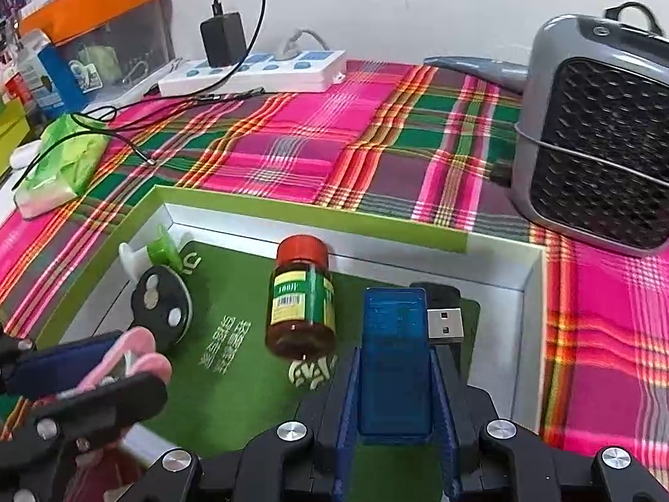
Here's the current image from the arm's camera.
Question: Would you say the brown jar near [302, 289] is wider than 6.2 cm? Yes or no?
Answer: No

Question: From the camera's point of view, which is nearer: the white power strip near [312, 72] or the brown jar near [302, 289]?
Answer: Of the brown jar near [302, 289] and the white power strip near [312, 72], the one nearer the lens is the brown jar.

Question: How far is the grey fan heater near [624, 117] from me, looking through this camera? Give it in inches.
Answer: The estimated depth of the grey fan heater near [624, 117] from the camera is 5.9 in.

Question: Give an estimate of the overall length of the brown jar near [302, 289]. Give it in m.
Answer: The overall length of the brown jar near [302, 289] works out to 0.061 m.

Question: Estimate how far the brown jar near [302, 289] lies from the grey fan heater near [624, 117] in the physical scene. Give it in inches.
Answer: The distance separating the grey fan heater near [624, 117] and the brown jar near [302, 289] is roughly 6.9 in.

